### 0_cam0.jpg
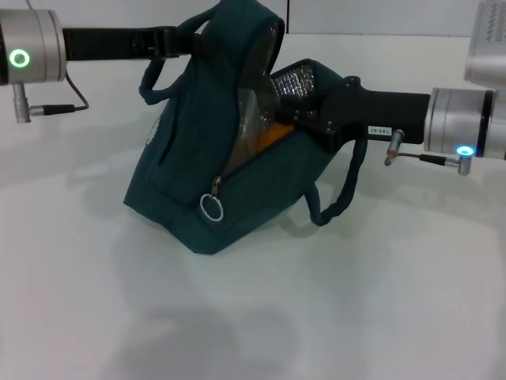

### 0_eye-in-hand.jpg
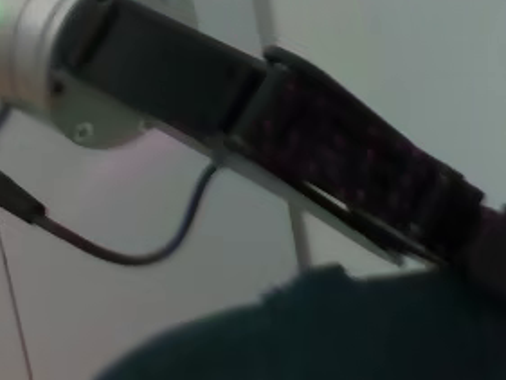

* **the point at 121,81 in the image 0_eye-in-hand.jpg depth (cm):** 28
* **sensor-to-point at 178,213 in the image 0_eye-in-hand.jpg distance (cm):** 151
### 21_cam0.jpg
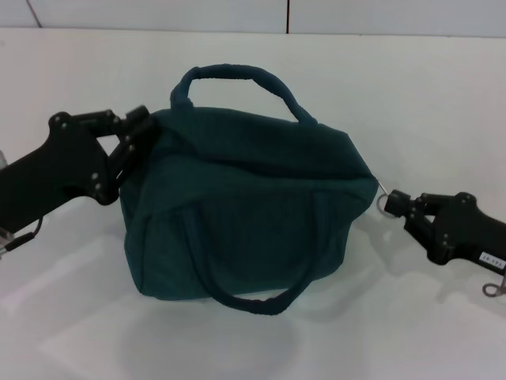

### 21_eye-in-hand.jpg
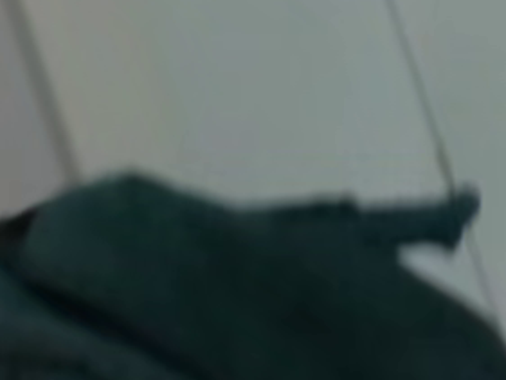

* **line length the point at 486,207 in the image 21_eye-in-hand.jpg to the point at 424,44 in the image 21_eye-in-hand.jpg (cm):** 12
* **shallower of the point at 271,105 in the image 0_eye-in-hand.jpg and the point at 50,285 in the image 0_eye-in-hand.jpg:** point at 271,105 in the image 0_eye-in-hand.jpg
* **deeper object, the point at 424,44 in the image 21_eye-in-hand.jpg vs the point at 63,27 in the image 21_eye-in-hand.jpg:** point at 63,27 in the image 21_eye-in-hand.jpg
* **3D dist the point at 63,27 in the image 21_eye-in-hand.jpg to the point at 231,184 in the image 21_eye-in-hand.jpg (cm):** 37
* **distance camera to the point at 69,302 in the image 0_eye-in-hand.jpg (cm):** 152
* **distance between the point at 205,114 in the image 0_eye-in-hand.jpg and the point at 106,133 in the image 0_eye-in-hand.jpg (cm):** 6
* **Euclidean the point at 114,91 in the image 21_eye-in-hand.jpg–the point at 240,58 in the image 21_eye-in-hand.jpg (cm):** 31
